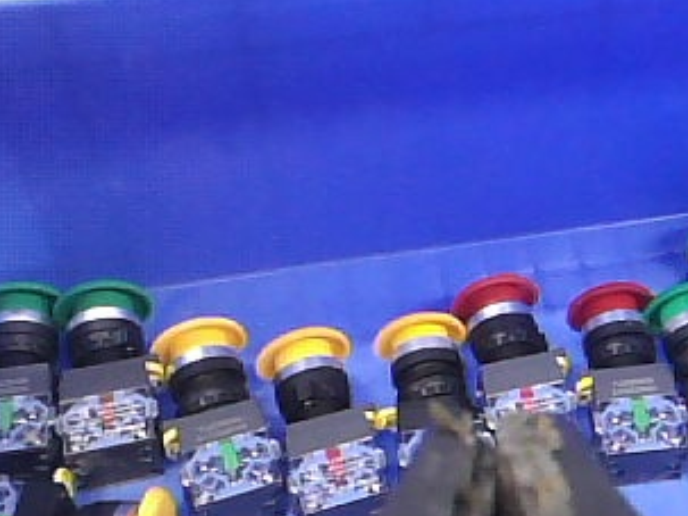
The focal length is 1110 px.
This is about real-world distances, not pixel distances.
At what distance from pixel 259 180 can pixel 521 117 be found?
0.111m

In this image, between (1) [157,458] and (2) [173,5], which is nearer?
(2) [173,5]

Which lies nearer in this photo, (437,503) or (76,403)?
(437,503)

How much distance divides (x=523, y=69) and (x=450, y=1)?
0.156 feet

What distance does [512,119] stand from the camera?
0.457 meters

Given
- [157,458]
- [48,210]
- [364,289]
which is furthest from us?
[364,289]

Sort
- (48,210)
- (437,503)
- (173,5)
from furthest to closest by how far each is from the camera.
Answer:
(48,210)
(173,5)
(437,503)

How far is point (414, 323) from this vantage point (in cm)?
44.7

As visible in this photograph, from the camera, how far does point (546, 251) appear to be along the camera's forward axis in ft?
1.667

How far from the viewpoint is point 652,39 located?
0.434m

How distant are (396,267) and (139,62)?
0.498ft

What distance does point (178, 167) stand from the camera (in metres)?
0.456

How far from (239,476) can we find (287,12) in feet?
0.553

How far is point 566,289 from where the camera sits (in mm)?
493

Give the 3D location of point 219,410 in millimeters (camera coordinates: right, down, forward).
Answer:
(-46, 57, 431)

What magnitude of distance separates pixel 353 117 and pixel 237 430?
12.9cm

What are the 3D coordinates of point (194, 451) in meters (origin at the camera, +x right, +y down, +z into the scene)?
(-0.054, 0.071, 0.422)

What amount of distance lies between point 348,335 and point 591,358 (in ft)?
0.349

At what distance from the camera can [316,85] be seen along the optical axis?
1.416 feet

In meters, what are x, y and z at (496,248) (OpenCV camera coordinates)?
(0.070, -0.004, 0.509)

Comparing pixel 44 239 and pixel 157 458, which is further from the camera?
pixel 44 239

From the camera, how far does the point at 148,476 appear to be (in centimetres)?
43.9

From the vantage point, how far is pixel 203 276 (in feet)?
1.655
